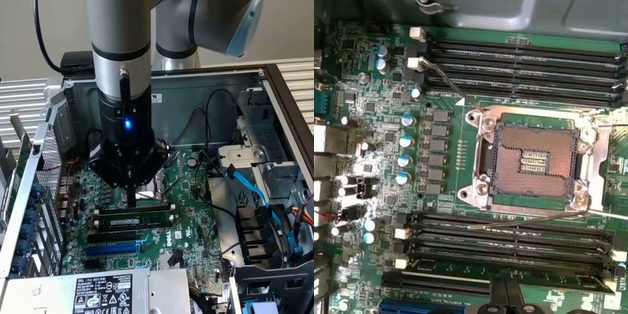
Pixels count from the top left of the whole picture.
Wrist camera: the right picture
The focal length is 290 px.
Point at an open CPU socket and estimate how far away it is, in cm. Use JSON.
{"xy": [536, 158], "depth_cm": 20.8}
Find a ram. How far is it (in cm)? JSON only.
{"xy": [565, 273], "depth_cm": 20.7}
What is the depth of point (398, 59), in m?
0.210
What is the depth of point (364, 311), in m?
0.217
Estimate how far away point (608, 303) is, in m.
0.209
